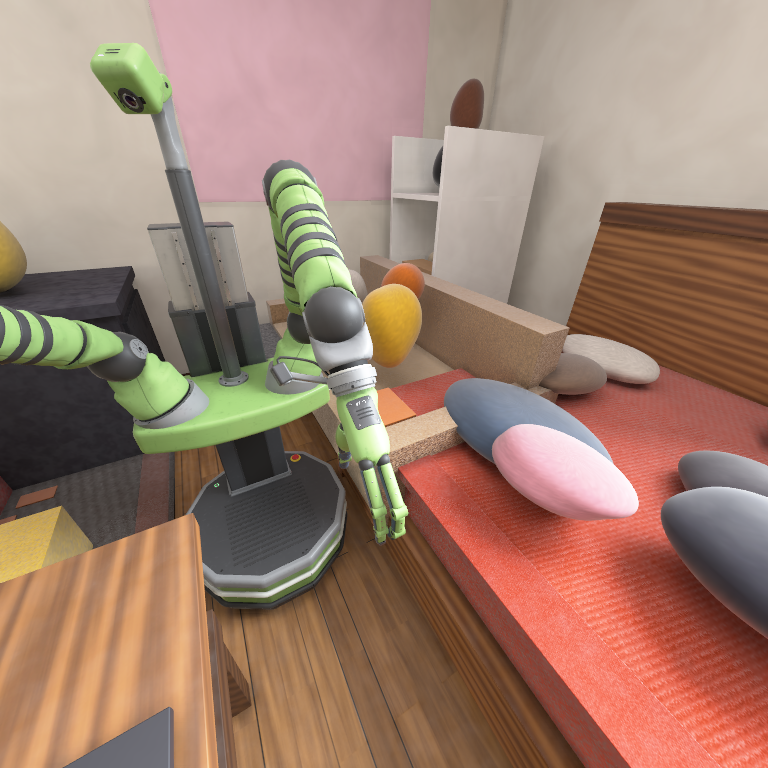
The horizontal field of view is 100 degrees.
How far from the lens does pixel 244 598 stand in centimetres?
114.3

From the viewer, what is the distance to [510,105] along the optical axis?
101.39 inches

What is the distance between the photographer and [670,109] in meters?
1.785

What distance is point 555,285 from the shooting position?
8.584ft

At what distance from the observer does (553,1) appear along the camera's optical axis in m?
2.144

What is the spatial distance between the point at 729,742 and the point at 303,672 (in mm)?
1063

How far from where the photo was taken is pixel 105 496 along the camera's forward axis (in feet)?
5.253

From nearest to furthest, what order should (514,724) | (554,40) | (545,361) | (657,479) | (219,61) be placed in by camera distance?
1. (514,724)
2. (657,479)
3. (545,361)
4. (219,61)
5. (554,40)

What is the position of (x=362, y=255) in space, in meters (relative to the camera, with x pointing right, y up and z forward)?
(-0.185, 1.108, 2.785)

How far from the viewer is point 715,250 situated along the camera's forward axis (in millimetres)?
1527

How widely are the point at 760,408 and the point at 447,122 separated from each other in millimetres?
2771

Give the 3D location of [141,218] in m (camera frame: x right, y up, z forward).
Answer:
(-1.491, 1.018, 1.985)

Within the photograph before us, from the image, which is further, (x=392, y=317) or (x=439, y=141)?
(x=439, y=141)

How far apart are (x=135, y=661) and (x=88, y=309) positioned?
1.494 meters

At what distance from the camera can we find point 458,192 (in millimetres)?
2016

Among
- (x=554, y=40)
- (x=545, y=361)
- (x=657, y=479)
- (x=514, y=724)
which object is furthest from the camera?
(x=554, y=40)

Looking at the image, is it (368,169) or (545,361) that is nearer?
(545,361)

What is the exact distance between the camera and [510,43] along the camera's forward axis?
2.456m

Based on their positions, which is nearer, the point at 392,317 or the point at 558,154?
the point at 392,317

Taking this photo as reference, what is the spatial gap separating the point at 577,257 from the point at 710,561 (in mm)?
2296

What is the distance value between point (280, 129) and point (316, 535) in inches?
95.81

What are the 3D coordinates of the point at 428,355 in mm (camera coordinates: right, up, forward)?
(274, 175, 1985)

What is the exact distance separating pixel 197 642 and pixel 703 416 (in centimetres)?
196.3
